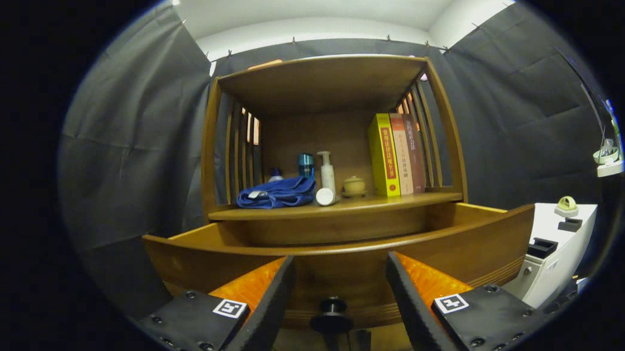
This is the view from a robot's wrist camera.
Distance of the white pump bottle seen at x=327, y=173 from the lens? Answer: around 26.3 in
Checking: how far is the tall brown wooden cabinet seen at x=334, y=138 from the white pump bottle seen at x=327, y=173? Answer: around 6.6 in
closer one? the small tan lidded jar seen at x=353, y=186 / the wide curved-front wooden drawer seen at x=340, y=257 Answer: the wide curved-front wooden drawer
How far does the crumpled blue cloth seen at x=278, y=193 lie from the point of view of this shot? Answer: around 18.1 in
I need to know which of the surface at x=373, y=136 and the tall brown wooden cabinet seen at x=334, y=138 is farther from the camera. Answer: the tall brown wooden cabinet seen at x=334, y=138
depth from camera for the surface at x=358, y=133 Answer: around 28.2 in
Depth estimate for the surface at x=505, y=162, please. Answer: around 32.3 in
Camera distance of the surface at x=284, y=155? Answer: around 29.5 in
